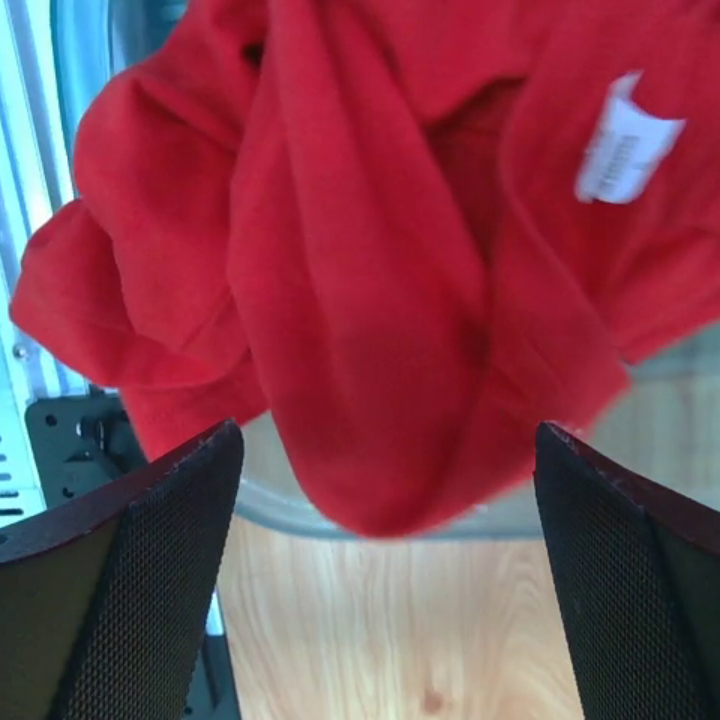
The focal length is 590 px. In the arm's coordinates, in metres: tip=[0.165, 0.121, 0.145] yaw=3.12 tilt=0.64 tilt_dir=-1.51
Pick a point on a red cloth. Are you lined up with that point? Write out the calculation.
Red cloth: at (335, 233)
Spot straight below the gripper: (404, 345)
Error right in the image ≈ -0.015 m
Error up in the image ≈ 0.053 m
Image right, in the arm's axes = (cos(yaw), sin(yaw)) = (cos(3.12), sin(3.12)) = (-1.000, 0.022)
Image up, in the arm's axes = (-sin(yaw), cos(yaw)) = (-0.022, -1.000)
Move = error right × image right + error up × image up = -0.015 × (-1.000, 0.022) + 0.053 × (-0.022, -1.000) = (0.014, -0.053) m
Target = tip + move = (0.165, 0.121) + (0.014, -0.053) = (0.179, 0.068) m
Distance to move = √(0.014² + (-0.053)²) = 0.055 m
Lined up (within 0.02 m)? 0.055 ≥ 0.02, so no
